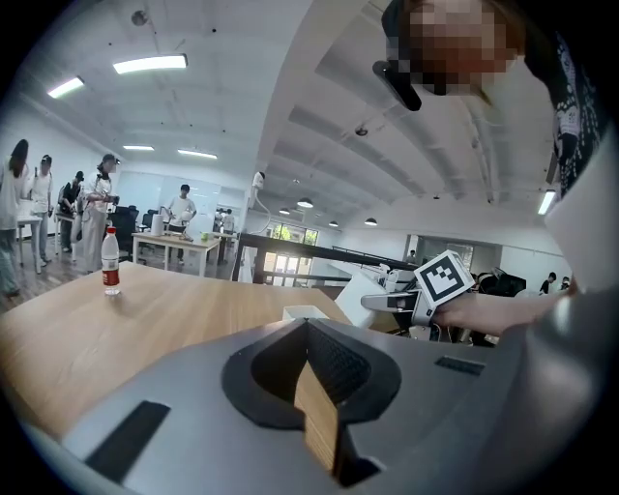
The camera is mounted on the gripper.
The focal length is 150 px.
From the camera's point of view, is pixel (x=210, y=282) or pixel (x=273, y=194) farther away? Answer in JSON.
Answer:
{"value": "pixel (x=273, y=194)"}
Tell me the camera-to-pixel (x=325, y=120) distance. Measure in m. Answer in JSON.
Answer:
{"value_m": 2.51}
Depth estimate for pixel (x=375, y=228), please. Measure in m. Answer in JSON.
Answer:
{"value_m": 5.54}
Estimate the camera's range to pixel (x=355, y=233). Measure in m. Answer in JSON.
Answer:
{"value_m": 5.99}
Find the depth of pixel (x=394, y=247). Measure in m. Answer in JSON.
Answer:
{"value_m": 4.99}
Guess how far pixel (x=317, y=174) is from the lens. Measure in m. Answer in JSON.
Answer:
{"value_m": 4.76}
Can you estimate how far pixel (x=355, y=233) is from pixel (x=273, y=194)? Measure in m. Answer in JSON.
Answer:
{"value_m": 3.83}
